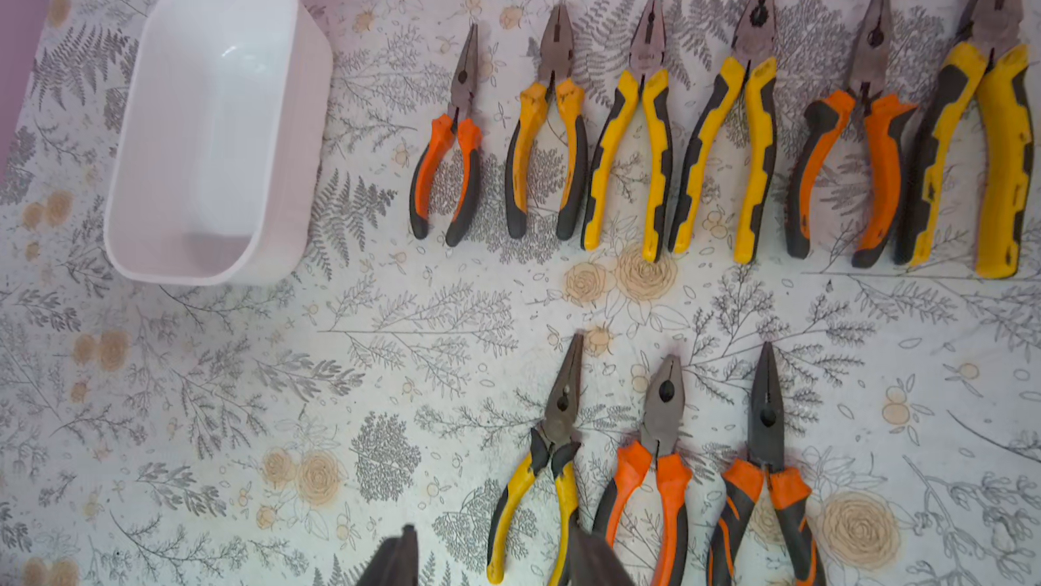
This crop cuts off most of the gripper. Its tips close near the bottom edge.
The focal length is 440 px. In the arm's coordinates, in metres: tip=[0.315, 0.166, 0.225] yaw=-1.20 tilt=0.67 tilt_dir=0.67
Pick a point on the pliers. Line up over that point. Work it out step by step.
Pliers: pixel (754, 43)
Spot straight below the gripper: (559, 451)
Gap right in the picture ≈ 0.132 m
Gap up in the picture ≈ 0.248 m
Picture right, in the arm's axes = (cos(yaw), sin(yaw)) = (cos(-1.20), sin(-1.20)) = (0.362, -0.932)
Picture up, in the arm's axes = (-sin(yaw), cos(yaw)) = (0.932, 0.362)
Move = gap right × picture right + gap up × picture up = 0.132 × (0.362, -0.932) + 0.248 × (0.932, 0.362) = (0.279, -0.033) m
Target = tip + move = (0.315, 0.166) + (0.279, -0.033) = (0.594, 0.133) m
Length of the move = √(0.279² + (-0.033)²) = 0.281 m
Lined up to begin with (within 0.02 m)? 0.281 ≥ 0.02, so no
